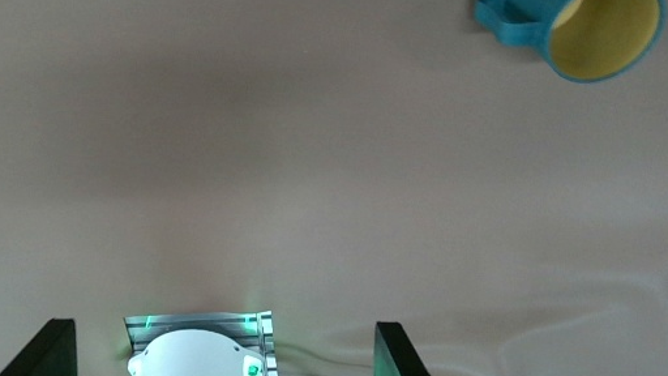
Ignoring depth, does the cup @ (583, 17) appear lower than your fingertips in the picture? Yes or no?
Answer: no
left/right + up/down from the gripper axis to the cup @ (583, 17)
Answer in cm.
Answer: right: 28.0 / up: 14.1
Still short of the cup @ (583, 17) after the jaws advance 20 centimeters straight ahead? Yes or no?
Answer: yes
